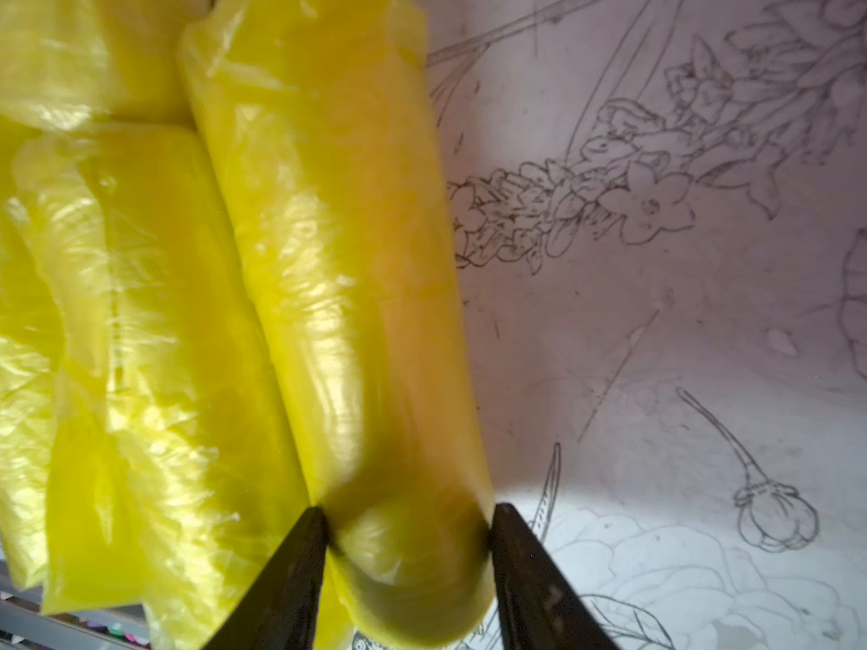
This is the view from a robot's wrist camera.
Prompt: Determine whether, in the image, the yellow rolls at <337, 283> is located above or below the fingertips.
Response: Above

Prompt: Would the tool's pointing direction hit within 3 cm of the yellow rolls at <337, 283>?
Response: Nope

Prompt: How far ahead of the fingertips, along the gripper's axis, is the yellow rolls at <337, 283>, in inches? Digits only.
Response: 0.3

